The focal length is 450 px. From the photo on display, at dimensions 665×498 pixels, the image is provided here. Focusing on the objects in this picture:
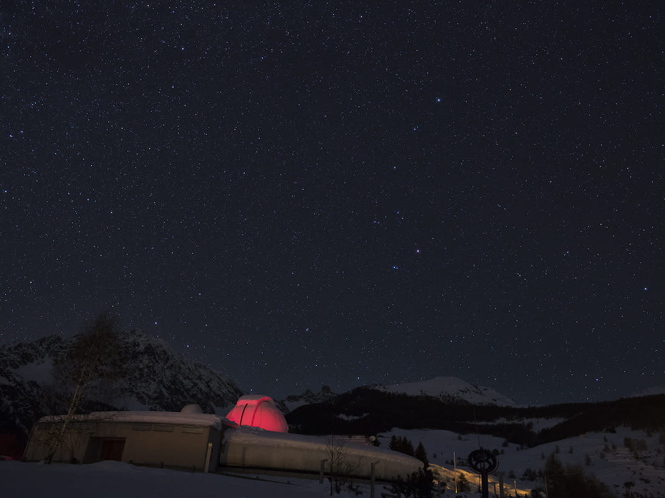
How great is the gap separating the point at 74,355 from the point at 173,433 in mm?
7213

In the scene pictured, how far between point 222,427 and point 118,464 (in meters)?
9.07

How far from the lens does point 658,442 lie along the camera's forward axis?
201ft

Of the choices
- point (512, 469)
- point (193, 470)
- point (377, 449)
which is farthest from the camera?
point (512, 469)

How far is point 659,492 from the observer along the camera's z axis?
41050mm

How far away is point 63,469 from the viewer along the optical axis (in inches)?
609

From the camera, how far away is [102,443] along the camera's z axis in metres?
27.2

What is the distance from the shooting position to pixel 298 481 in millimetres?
23661

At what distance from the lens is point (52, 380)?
2724 centimetres

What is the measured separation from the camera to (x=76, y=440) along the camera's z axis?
26.4m

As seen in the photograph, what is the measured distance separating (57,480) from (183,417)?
41.0ft

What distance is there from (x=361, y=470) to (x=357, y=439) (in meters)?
13.3

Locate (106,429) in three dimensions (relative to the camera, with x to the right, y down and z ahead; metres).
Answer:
(-12.68, 10.17, 25.84)

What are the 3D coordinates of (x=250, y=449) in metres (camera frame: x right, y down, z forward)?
(-4.55, 11.24, 25.51)

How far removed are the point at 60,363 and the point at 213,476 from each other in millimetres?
12751

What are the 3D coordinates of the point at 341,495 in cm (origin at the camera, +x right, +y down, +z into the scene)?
(38, 965, 1763)

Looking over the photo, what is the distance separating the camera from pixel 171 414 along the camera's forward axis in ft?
83.8

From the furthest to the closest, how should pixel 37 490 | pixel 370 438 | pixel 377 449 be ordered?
pixel 370 438 → pixel 377 449 → pixel 37 490

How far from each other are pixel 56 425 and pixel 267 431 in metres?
12.0

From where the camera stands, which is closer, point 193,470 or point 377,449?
point 193,470

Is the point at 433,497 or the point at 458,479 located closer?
the point at 433,497

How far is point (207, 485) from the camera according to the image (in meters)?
15.6

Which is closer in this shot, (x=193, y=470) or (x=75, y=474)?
(x=75, y=474)
